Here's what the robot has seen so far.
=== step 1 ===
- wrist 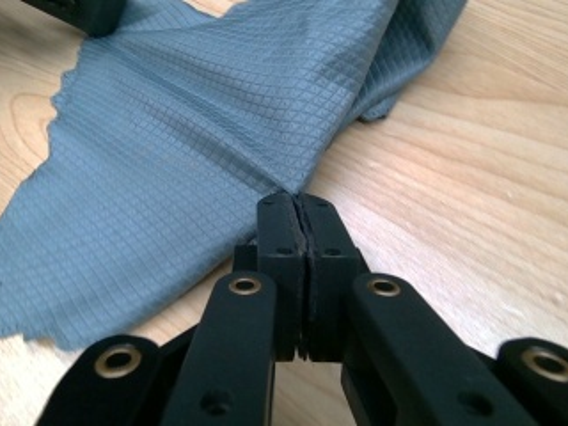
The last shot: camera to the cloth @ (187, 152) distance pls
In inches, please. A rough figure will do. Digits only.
5

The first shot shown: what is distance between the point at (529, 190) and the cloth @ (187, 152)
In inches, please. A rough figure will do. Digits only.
4

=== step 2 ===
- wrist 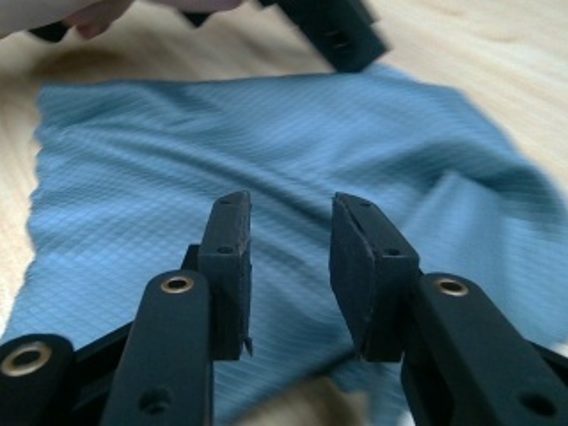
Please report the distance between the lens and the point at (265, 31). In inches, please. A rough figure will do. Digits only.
8

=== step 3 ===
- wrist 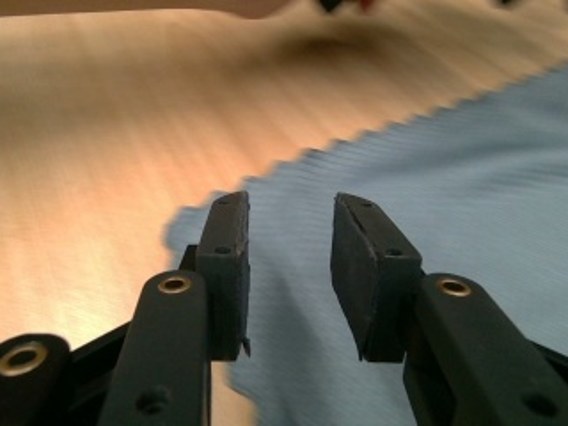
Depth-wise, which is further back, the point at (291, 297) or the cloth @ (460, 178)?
cloth @ (460, 178)

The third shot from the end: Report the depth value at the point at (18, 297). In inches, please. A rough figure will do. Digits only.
4

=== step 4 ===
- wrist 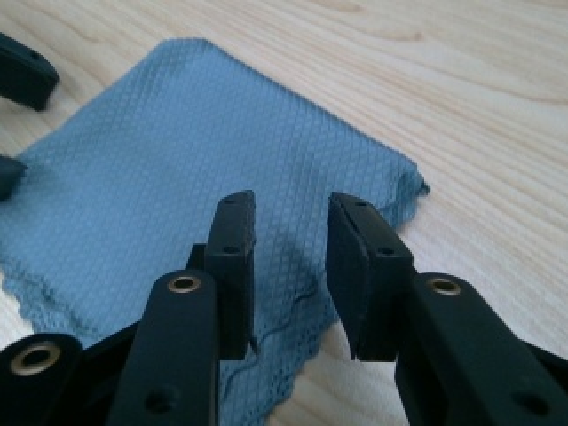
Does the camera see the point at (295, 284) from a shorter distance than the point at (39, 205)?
Yes

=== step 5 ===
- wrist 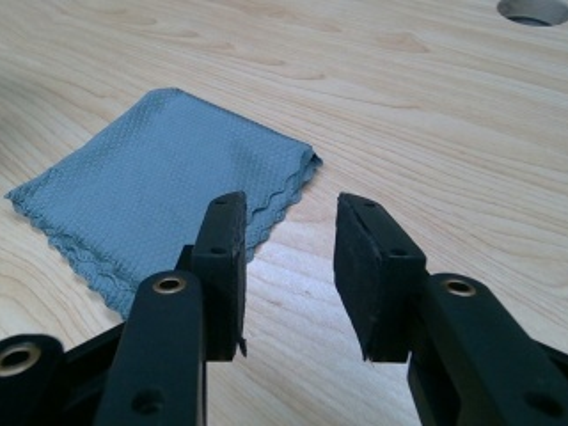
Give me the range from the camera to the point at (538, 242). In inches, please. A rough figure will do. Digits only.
7

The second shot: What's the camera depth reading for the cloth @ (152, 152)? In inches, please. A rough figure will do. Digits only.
6

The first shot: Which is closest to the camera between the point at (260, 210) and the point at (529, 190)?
point at (260, 210)

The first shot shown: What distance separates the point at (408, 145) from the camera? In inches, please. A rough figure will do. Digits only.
5

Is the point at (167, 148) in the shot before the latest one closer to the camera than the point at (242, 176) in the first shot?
No

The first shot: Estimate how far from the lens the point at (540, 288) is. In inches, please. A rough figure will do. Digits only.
4

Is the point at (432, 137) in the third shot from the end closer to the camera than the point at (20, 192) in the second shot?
No

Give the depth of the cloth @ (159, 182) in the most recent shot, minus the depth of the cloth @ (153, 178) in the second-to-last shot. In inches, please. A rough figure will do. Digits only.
3

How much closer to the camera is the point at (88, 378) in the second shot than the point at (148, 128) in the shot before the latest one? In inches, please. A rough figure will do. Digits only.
3

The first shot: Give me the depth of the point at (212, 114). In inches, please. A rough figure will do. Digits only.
5

